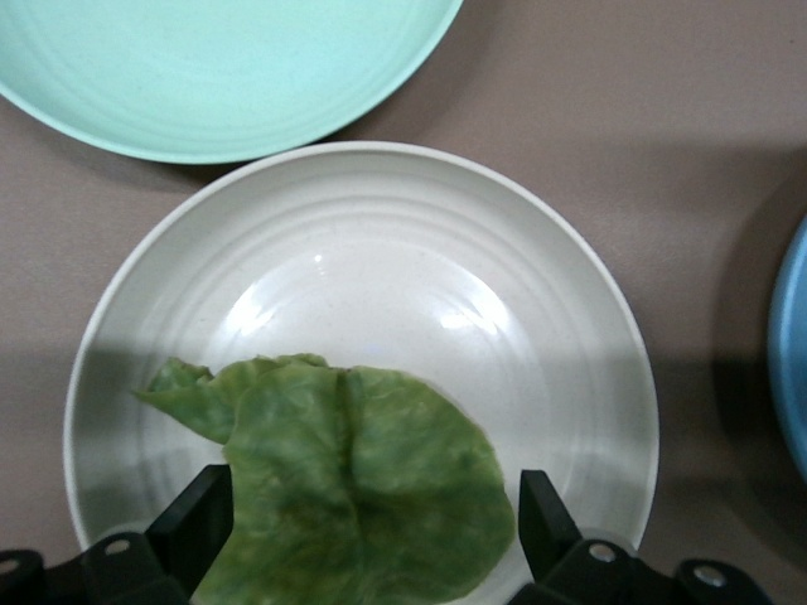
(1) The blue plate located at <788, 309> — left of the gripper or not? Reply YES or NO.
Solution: NO
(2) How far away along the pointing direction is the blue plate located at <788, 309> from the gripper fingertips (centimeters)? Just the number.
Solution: 1.8
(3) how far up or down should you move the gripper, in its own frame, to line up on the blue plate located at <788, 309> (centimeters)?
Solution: 6.0 up
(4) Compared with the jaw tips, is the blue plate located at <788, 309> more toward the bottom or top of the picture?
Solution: top
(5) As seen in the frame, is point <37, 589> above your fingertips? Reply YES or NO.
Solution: NO
